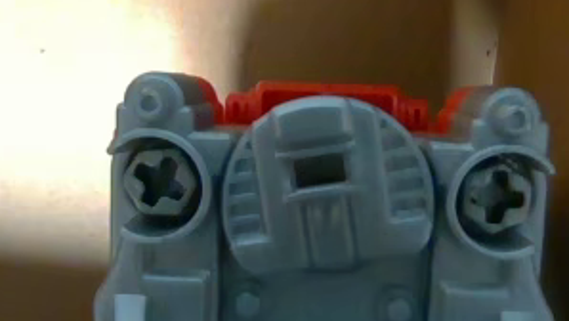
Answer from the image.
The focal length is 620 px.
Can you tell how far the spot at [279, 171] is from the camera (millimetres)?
65 mm

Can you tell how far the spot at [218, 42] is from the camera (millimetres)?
164 mm

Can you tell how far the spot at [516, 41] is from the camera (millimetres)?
148 mm

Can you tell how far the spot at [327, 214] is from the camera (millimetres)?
65 mm

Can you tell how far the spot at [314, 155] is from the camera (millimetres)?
66 mm

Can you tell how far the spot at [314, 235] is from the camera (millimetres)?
65 mm

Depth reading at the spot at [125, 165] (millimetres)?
71 mm

